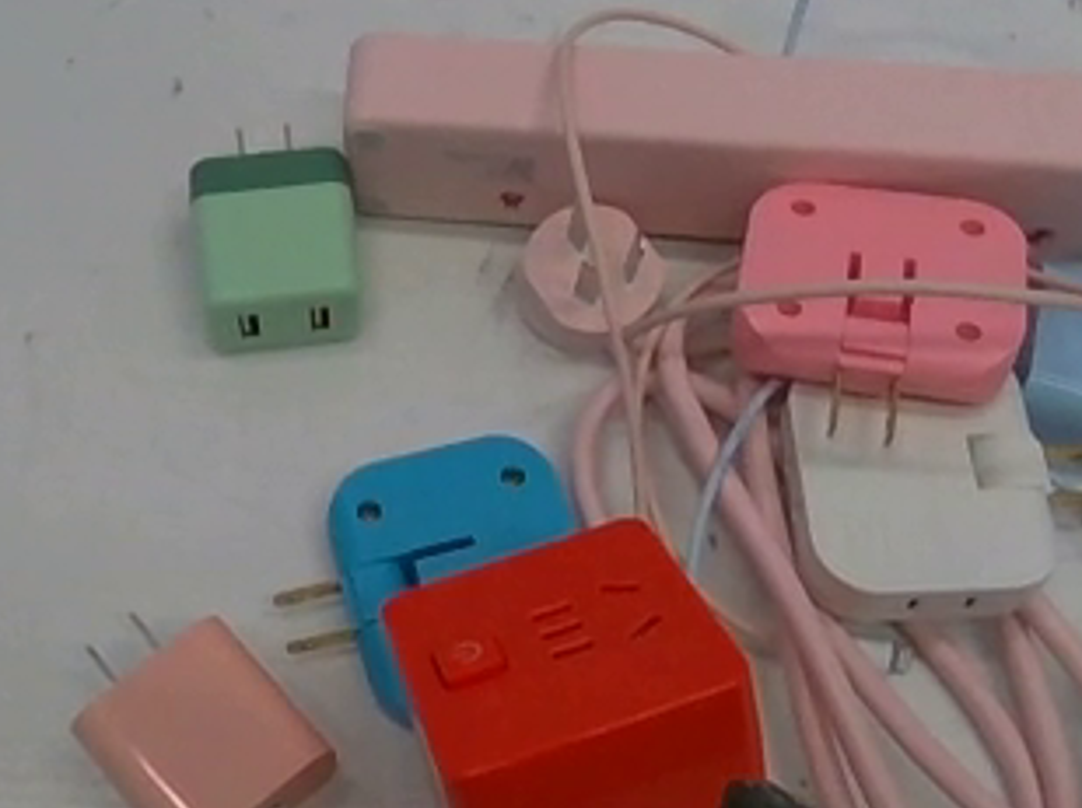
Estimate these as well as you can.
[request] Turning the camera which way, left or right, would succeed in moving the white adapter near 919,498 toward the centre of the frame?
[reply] right
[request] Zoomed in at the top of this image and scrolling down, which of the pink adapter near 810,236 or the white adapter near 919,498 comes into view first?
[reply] the pink adapter
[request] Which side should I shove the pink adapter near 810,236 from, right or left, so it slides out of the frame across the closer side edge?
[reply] left
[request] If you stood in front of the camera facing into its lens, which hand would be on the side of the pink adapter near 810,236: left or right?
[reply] left
